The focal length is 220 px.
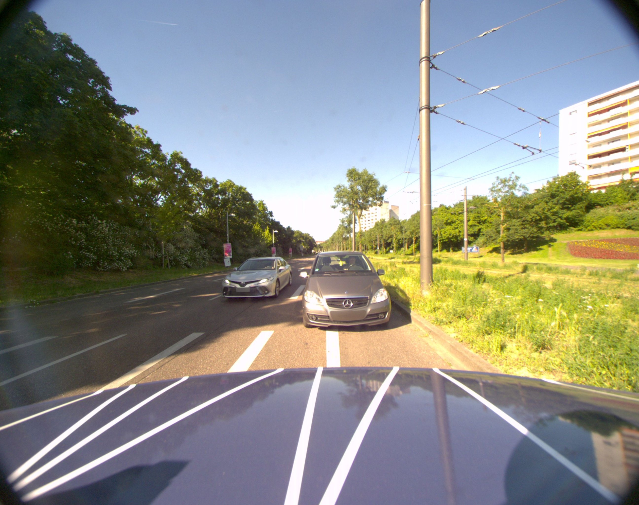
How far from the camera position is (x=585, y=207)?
4001 cm

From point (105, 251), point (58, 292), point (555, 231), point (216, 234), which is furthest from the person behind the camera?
point (555, 231)

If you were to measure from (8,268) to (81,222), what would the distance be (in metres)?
5.63

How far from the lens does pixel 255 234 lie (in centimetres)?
3972

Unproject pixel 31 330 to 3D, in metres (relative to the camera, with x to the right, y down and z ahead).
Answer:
(-7.14, 1.87, 5.54)

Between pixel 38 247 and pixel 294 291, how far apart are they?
45.7ft

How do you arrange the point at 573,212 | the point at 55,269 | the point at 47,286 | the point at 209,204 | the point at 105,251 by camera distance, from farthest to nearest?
the point at 573,212 > the point at 209,204 > the point at 105,251 > the point at 55,269 > the point at 47,286

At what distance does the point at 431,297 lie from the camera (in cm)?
582

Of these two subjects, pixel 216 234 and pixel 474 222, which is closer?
pixel 216 234

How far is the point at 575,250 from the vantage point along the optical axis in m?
30.2

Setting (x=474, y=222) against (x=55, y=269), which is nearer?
(x=55, y=269)

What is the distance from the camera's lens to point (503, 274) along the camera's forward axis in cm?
1397

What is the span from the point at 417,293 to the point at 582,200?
2048 inches

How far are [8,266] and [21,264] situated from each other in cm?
40

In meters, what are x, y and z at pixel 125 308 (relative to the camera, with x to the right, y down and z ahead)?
(-6.62, 1.81, 7.60)

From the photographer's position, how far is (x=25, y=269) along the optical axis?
11.5m

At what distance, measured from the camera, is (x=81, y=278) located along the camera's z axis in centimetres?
1266

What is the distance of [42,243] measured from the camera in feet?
39.0

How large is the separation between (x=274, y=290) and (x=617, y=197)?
56.4m

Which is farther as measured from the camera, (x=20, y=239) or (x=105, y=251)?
(x=105, y=251)

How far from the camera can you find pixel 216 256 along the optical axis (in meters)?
28.0

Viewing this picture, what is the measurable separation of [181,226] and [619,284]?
30.7 meters

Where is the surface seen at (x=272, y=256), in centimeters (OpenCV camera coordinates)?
(-1179, 41, 5487)
